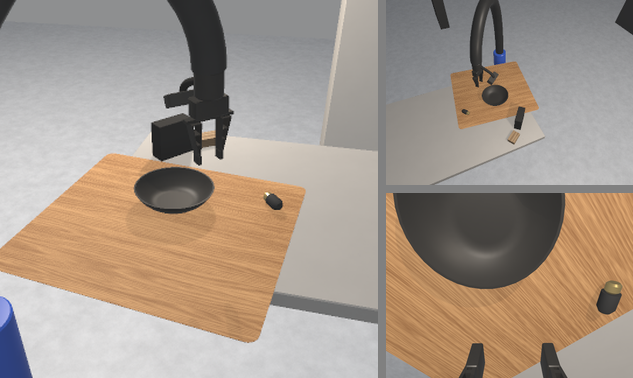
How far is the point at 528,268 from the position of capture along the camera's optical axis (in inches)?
6.58

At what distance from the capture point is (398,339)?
0.26 metres

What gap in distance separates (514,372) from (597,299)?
194mm

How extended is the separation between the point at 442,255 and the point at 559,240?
138 mm

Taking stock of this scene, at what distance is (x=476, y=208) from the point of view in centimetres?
16.8

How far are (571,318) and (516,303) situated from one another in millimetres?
86

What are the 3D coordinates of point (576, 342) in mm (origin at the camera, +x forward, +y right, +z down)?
(256, 110, 94)

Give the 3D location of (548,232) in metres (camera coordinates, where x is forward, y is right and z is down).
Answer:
(0.157, 0.040, -0.053)

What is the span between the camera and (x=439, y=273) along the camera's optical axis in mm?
166

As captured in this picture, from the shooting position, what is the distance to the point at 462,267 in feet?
0.59

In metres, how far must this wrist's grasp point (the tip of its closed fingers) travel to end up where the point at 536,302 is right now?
0.13

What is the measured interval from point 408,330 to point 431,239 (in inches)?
6.43

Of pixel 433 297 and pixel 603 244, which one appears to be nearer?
pixel 603 244

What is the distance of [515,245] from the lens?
181 mm

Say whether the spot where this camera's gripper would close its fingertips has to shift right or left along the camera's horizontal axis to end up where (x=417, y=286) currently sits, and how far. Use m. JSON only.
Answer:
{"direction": "left", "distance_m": 0.128}

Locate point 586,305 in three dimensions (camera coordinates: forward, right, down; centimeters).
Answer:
(22.5, 11.1, 2.9)

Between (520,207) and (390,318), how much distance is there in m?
0.25

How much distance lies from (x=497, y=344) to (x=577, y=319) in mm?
133

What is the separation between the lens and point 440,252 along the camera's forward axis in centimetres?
17.2

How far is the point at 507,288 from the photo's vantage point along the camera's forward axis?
213 mm

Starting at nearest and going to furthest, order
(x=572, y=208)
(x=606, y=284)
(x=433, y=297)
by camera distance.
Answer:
(x=572, y=208) < (x=606, y=284) < (x=433, y=297)

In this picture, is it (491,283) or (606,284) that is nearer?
(491,283)

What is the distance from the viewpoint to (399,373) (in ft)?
4.74

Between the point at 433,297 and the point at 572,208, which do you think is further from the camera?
the point at 433,297

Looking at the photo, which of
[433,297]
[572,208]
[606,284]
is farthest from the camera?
[433,297]

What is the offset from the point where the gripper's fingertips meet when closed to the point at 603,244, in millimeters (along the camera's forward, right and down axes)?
(91, 112, -92)
